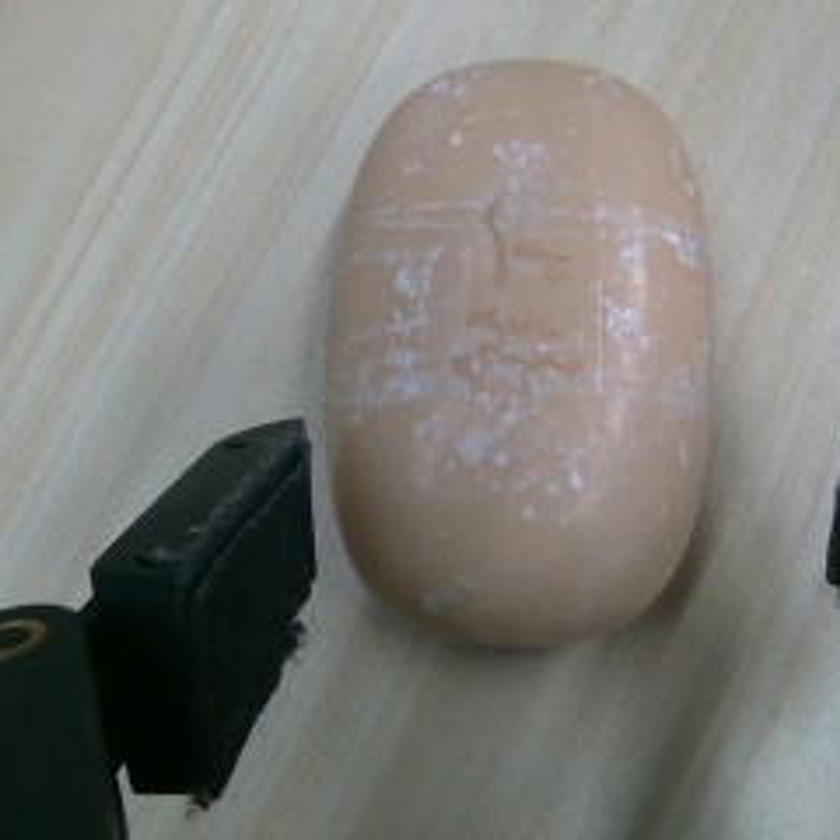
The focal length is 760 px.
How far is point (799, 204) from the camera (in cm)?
13.6
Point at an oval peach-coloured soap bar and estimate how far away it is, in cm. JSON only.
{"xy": [519, 323], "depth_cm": 10.6}
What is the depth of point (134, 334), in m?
0.135
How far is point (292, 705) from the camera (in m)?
0.122
